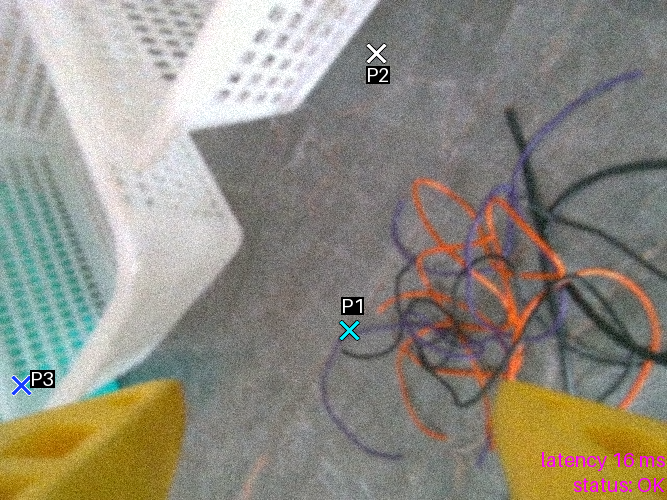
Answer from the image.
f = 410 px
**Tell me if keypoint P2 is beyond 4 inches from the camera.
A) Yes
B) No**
A

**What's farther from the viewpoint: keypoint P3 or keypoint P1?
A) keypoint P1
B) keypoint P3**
B

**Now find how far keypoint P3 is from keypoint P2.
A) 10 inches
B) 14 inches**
B

